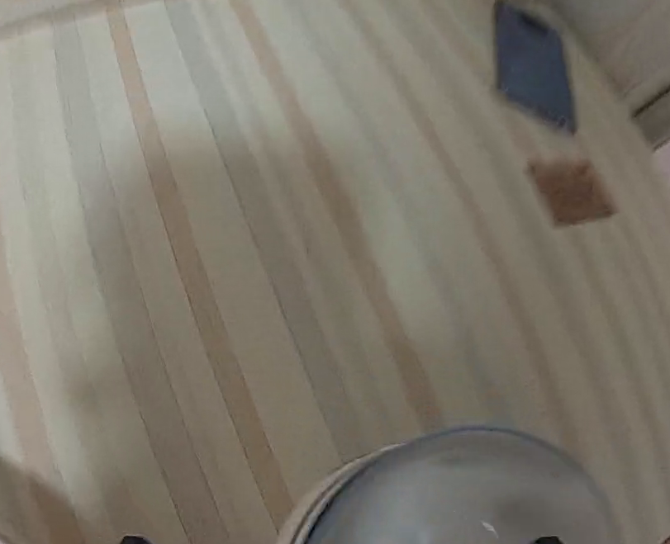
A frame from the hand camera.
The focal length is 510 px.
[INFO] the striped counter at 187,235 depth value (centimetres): 23
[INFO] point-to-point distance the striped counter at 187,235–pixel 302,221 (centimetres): 6
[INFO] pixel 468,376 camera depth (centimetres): 24
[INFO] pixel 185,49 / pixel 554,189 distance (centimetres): 25
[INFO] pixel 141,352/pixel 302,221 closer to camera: pixel 141,352
